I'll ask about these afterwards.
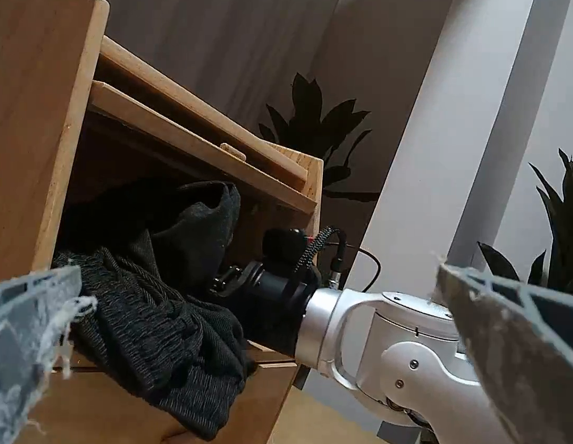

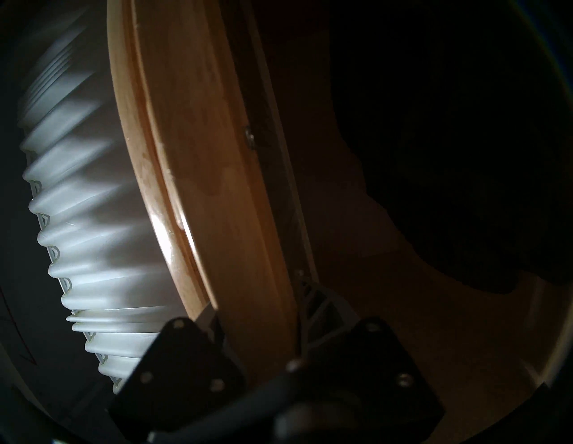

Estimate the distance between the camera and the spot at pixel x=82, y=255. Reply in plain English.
The estimated depth of the spot at pixel x=82, y=255 from the camera is 1.10 metres.
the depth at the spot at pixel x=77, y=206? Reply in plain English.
The spot at pixel x=77, y=206 lies at roughly 1.09 metres from the camera.
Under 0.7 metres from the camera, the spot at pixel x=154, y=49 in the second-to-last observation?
No.
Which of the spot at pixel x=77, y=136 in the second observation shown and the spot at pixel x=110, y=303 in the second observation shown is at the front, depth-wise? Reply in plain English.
Of the spot at pixel x=77, y=136 in the second observation shown and the spot at pixel x=110, y=303 in the second observation shown, the one in front from the camera's view is the spot at pixel x=77, y=136 in the second observation shown.
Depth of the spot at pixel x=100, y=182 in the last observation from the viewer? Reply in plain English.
By my estimate, the spot at pixel x=100, y=182 in the last observation is 1.01 metres from the camera.
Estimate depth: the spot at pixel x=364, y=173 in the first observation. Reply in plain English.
The depth of the spot at pixel x=364, y=173 in the first observation is 1.98 metres.
